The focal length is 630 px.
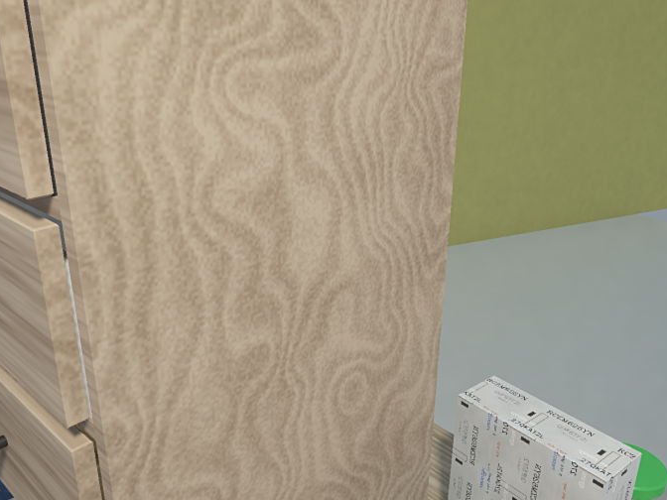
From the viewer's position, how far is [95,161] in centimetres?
27.5

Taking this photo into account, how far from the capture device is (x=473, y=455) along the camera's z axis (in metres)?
0.653

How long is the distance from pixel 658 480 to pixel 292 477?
39.7 centimetres

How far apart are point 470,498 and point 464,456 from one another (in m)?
0.047

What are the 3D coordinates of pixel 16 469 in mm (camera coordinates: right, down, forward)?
(-212, 147, 412)

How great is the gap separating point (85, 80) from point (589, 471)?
0.505m

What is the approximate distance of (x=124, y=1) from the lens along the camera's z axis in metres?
0.267

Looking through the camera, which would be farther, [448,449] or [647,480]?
[448,449]

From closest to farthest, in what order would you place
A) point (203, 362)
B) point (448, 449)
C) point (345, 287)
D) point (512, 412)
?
point (203, 362) → point (345, 287) → point (512, 412) → point (448, 449)

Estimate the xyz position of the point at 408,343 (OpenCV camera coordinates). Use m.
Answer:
(0.062, 0.077, 0.520)

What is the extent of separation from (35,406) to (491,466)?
45.2 centimetres

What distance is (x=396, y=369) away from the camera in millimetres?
516

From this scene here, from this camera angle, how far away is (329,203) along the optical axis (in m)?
0.401

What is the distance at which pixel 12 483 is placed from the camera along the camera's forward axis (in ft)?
1.409

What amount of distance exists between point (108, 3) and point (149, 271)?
0.411 feet

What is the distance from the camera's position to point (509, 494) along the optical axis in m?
0.626

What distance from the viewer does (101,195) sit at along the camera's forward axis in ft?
0.925

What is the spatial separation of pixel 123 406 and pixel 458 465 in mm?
454

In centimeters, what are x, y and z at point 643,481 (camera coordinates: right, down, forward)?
(30.3, 22.7, 62.6)

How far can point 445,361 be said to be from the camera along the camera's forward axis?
285.0 centimetres

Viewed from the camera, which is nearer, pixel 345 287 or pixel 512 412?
pixel 345 287

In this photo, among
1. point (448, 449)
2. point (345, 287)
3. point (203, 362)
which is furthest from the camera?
point (448, 449)

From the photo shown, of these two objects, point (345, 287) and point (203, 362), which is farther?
point (345, 287)
